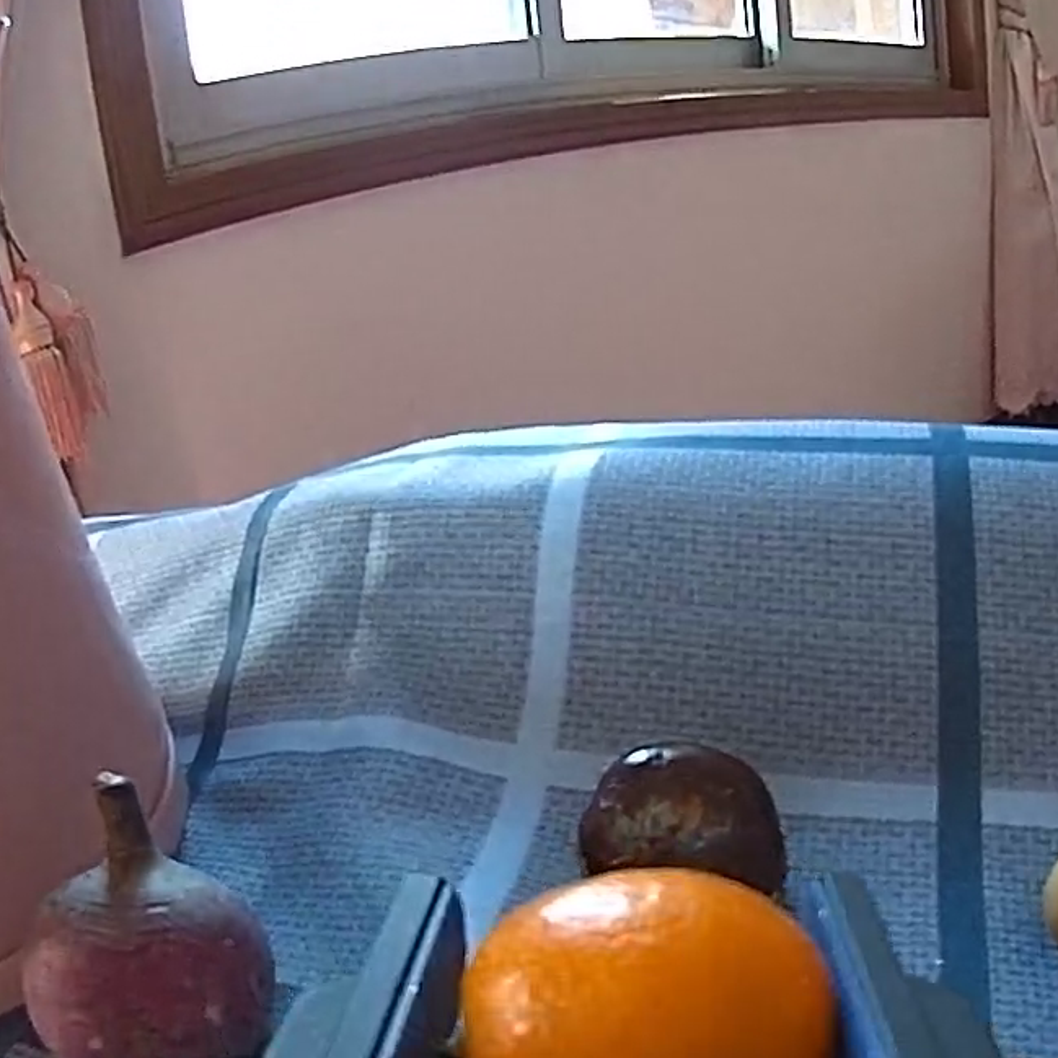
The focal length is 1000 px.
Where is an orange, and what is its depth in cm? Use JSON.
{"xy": [644, 1018], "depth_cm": 8.7}
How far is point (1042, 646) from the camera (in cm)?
23.8
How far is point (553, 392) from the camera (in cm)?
129.6
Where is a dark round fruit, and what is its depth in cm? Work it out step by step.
Pixel: (672, 804)
Edges: (588, 803), (782, 826)
Size in the image = sqrt((782 - 588)^2 + (826 - 803)^2) = 195 px
Actual size ≈ 4.1 cm
Depth = focal length * actual size / size in the image = 1000 * 4.1 / 195 = 21.0 cm
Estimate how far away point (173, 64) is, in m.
0.81
